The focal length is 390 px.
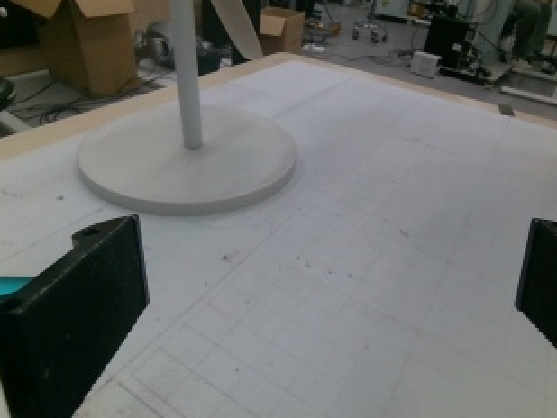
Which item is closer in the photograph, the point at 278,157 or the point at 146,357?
the point at 146,357

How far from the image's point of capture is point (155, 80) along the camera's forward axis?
7.989 feet

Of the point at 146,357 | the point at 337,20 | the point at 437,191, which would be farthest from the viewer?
the point at 337,20

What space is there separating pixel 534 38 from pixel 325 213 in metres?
3.89

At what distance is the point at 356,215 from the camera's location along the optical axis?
0.34 meters

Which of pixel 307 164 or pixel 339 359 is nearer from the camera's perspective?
pixel 339 359

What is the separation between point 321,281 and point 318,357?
2.39 inches

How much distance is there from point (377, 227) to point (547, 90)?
11.507ft

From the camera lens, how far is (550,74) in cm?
326.4

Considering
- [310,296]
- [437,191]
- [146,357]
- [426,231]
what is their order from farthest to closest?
[437,191] > [426,231] > [310,296] > [146,357]

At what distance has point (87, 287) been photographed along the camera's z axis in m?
0.07

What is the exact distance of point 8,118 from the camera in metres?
1.78

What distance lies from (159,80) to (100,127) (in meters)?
2.21

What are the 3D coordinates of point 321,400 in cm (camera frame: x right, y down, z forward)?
(2.2, 9.8, 19.8)

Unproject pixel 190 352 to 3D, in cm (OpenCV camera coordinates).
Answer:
(-4.8, 7.9, 21.6)

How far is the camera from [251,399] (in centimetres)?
19.6

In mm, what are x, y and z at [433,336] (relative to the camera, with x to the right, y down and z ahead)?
(96, 78, 237)

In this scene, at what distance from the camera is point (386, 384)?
0.681 feet

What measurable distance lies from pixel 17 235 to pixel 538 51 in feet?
13.51

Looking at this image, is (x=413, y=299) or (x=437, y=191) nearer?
(x=413, y=299)

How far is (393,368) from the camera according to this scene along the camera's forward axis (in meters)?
0.22

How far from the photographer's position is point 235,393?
0.650 ft

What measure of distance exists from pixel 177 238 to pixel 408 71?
3.22 m
